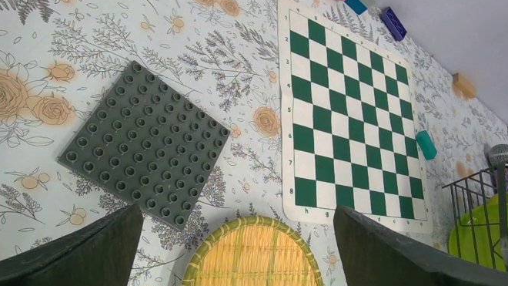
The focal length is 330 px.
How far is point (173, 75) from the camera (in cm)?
36.4
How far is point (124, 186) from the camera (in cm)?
30.0
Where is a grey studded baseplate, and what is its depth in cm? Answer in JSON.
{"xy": [144, 148], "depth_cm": 31.7}
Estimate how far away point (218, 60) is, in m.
0.401
